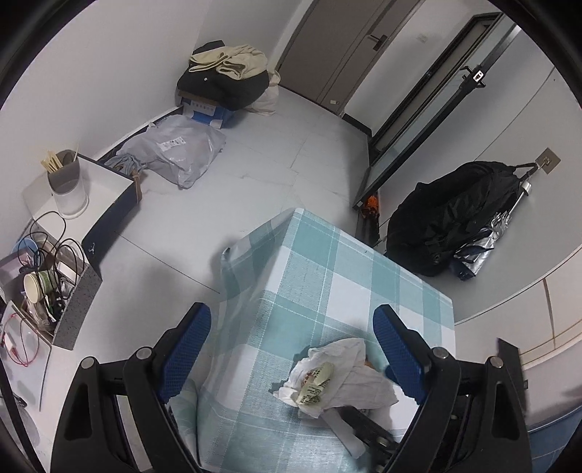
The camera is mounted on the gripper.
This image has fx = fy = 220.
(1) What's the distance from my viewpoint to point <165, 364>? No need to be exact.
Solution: 6 centimeters
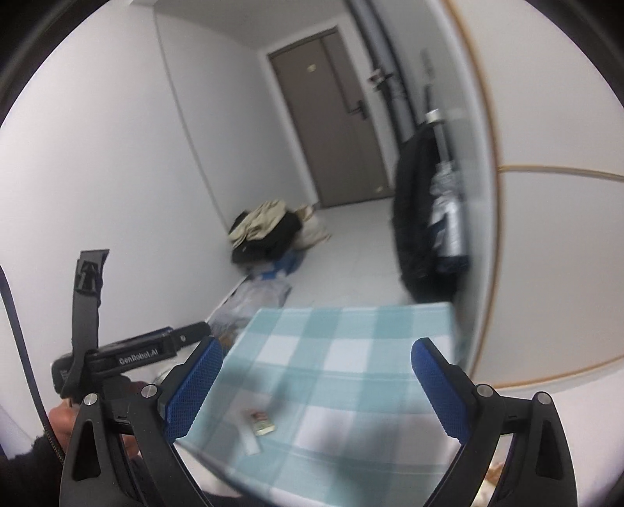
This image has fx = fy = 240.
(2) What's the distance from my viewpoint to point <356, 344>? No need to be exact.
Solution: 42 centimeters
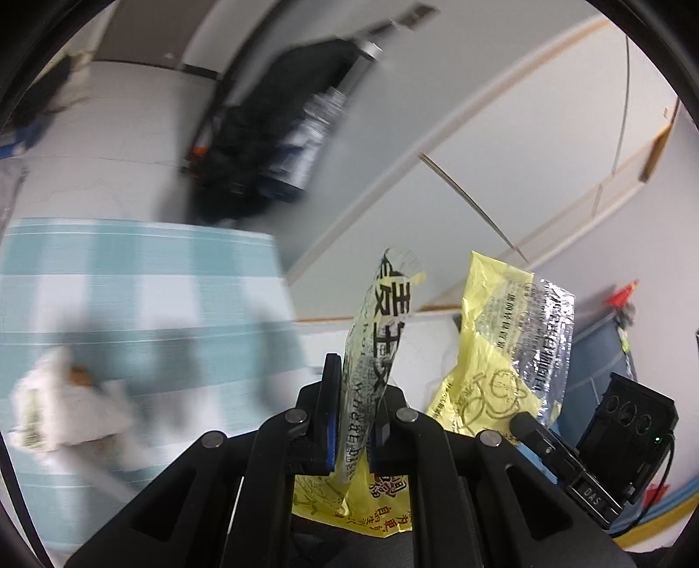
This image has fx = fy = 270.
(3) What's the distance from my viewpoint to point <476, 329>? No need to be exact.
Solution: 19 centimeters
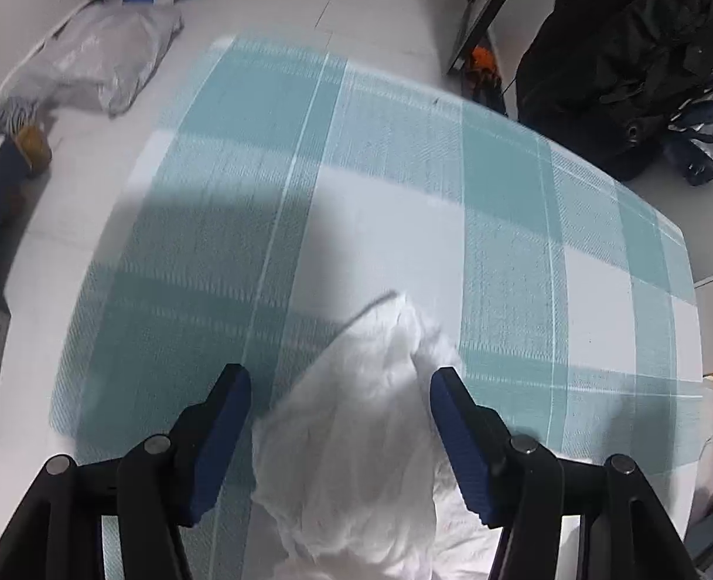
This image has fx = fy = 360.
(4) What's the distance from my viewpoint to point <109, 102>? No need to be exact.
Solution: 53 centimeters
